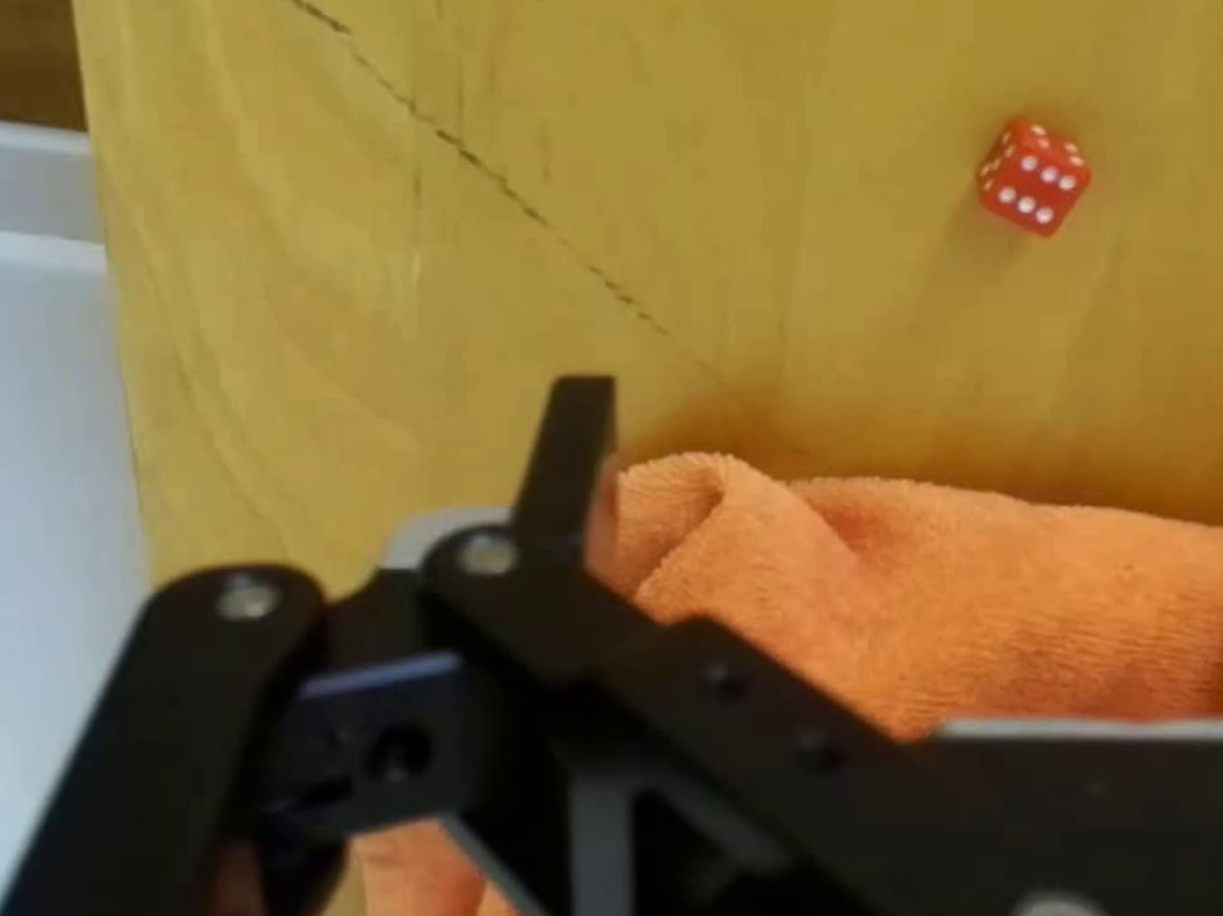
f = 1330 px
Input: Can you estimate how wide the small red die actually is?
Output: 1.9cm
